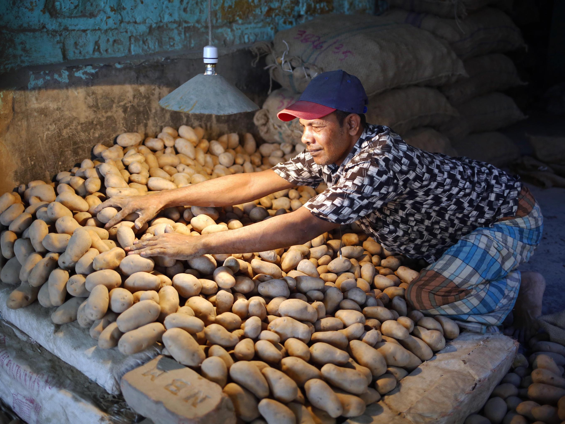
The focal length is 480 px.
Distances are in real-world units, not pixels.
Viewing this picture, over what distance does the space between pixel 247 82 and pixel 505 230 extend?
208 centimetres

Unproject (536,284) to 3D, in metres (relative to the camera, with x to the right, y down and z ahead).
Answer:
(1.33, 0.38, 2.54)

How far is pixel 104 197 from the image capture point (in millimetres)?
2576

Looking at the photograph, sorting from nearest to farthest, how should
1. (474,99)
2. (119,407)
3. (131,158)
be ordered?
(119,407) → (131,158) → (474,99)

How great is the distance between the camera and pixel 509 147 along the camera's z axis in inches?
184

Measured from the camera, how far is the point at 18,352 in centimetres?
212

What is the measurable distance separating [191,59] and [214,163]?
69 centimetres

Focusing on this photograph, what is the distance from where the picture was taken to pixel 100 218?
2.31 m

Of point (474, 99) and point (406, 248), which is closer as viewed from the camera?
point (406, 248)

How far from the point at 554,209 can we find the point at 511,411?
2.47m

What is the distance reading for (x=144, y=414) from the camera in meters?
1.57

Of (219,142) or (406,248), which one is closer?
(406,248)

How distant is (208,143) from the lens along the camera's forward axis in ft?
10.9

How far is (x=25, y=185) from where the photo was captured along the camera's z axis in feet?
8.42

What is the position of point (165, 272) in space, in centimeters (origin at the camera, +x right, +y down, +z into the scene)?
(-51, 26, 211)

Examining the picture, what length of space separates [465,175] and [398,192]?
41 centimetres

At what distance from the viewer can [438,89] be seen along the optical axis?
13.1 feet

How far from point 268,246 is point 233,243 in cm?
15

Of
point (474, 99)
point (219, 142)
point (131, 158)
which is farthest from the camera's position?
point (474, 99)

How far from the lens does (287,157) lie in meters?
3.44

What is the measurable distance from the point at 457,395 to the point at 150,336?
114 centimetres

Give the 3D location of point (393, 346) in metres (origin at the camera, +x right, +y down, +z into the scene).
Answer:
(0.44, 0.54, 1.93)

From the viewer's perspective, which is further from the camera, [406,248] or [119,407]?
[406,248]
